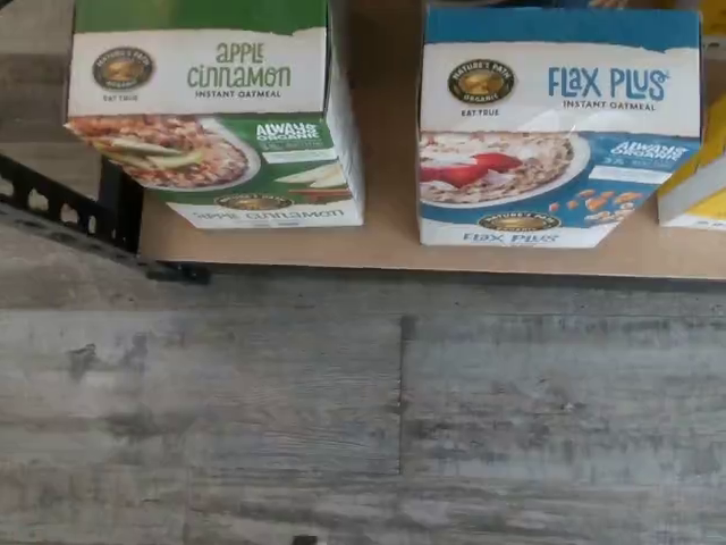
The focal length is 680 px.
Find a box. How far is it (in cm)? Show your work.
Pixel: (560, 114)
Edge pixels: (420, 124), (700, 129)
Size in the image = √((700 - 420)² + (129 - 124)²) = 280 px
True size ≈ 12.1 cm
Depth = focal length · true size / size in the image = 680 · 12.1 / 280 = 29.4 cm
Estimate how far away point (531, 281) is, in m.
0.57
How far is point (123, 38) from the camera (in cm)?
32.7
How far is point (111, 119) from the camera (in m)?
0.32
